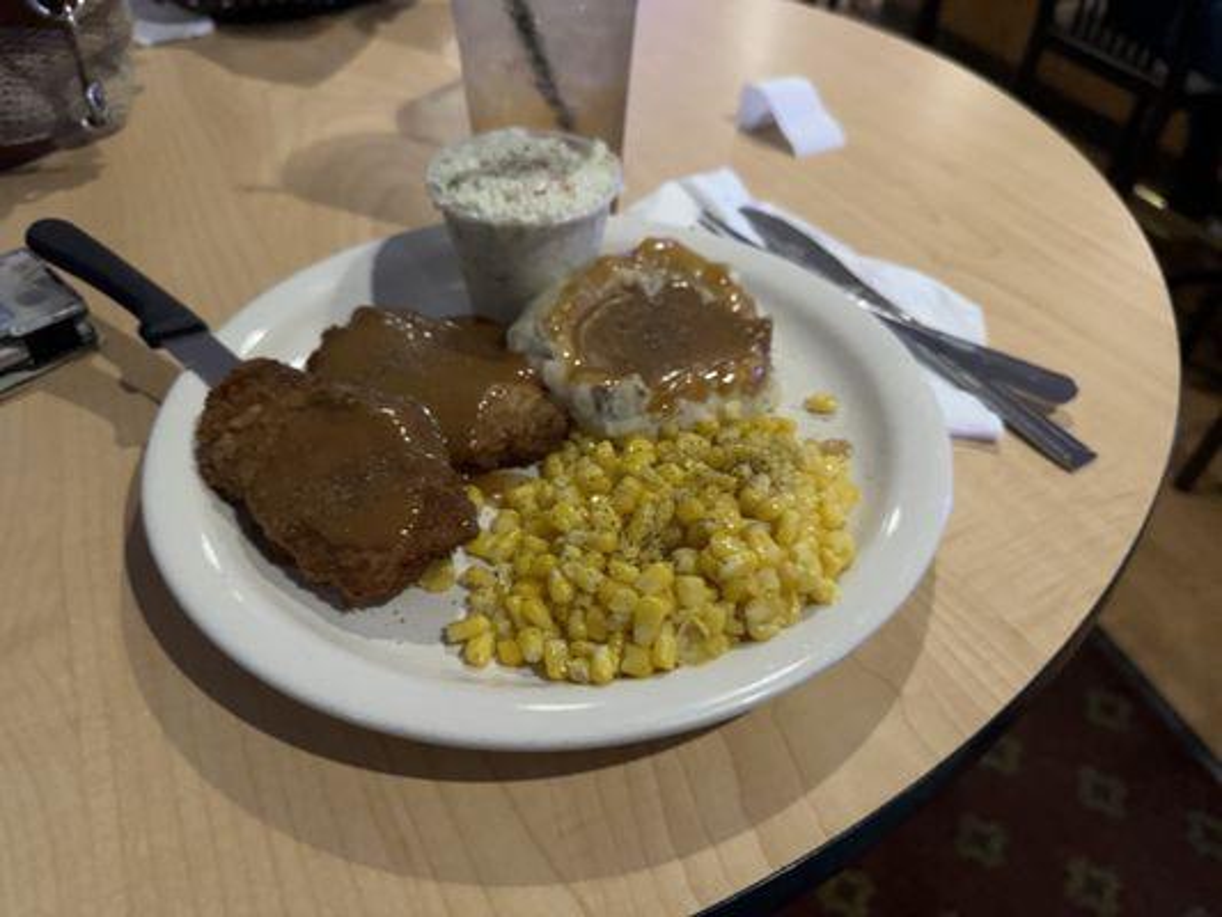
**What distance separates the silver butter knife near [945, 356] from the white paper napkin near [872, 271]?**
0.061 m

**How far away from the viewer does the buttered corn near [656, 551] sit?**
0.499 m

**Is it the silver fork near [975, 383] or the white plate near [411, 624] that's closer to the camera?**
The white plate

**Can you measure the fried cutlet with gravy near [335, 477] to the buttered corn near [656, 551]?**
0.109 m

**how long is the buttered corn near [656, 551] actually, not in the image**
0.141 m

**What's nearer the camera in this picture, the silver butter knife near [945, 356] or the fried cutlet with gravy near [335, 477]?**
The fried cutlet with gravy

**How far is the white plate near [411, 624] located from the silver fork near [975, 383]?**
0.243 m

